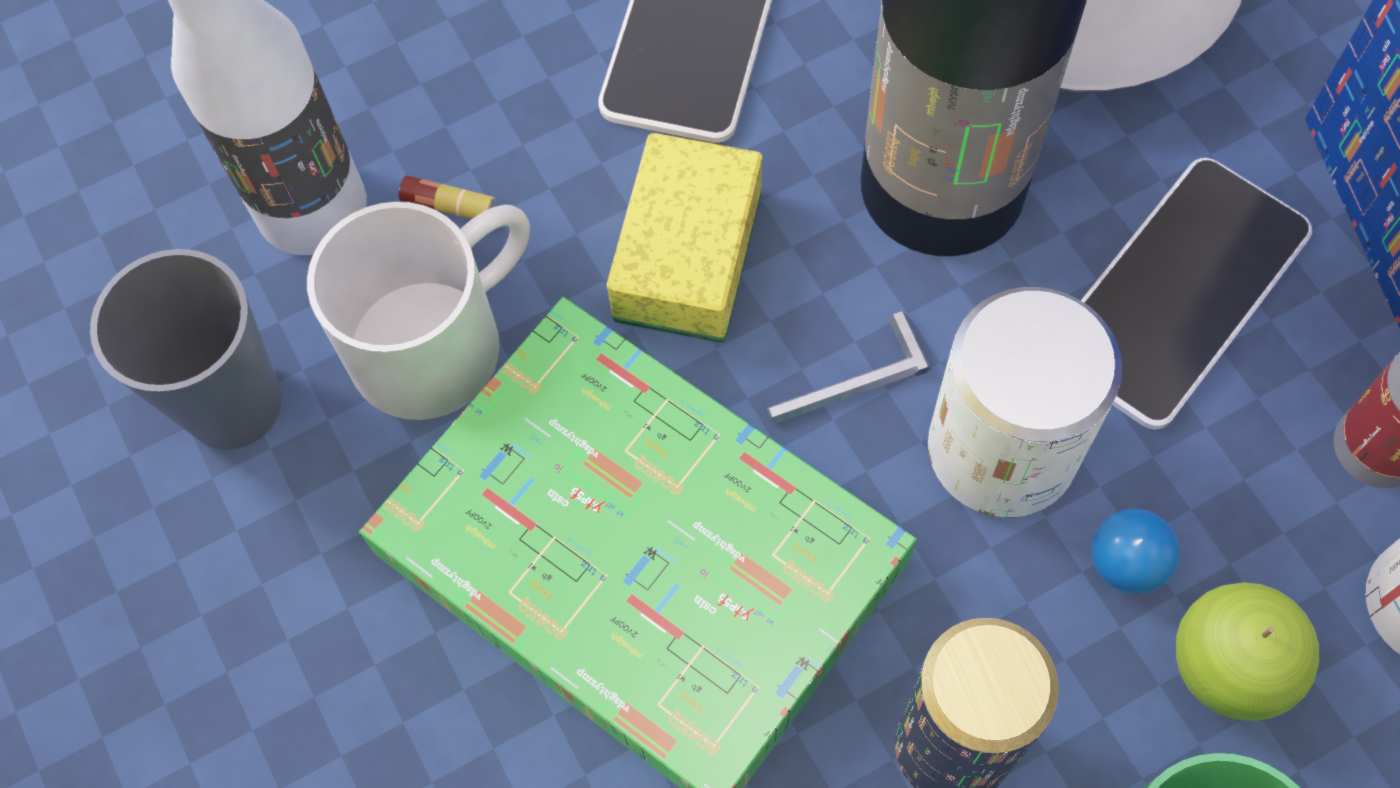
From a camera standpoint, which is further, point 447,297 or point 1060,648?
point 447,297

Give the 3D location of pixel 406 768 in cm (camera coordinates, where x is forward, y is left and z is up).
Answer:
(75.9, 13.6, -17.4)

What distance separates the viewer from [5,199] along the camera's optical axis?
0.884 metres

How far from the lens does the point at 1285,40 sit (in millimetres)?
901

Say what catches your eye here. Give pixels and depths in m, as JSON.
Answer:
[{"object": "hex key", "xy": [862, 381], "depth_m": 0.819}, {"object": "box", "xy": [640, 550], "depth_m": 0.759}]

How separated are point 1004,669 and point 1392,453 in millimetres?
255

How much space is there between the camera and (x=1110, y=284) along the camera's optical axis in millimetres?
836

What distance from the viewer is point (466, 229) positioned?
2.576 ft

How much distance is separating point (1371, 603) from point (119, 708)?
591 mm

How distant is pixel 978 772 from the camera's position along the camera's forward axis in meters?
0.664

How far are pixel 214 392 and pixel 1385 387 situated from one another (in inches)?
20.99

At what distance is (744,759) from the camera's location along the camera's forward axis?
720 mm

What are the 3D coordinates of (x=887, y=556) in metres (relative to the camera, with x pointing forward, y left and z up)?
(0.754, -0.087, -0.075)

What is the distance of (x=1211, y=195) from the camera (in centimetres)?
85.5

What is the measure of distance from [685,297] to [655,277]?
0.061 feet

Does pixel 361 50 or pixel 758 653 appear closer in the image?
pixel 758 653

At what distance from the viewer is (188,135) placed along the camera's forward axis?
35.31 inches

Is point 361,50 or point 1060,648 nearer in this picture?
point 1060,648
